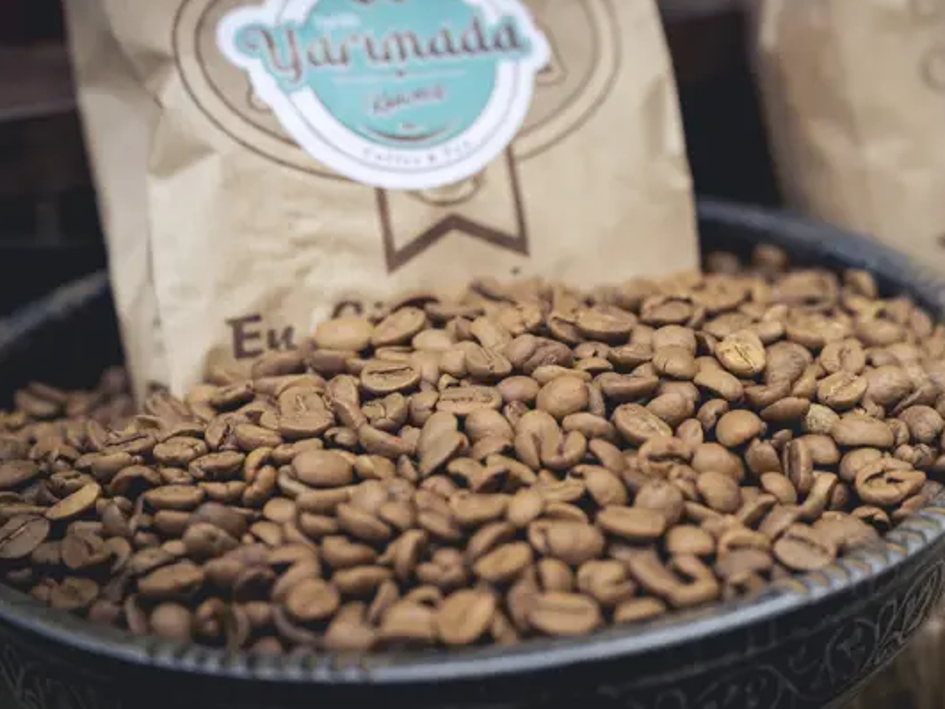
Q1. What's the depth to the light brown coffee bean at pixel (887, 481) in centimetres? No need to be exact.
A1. 28 centimetres.

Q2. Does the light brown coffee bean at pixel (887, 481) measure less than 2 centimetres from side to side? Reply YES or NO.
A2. YES.

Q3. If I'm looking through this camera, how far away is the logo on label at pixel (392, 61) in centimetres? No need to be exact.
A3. 34 centimetres.

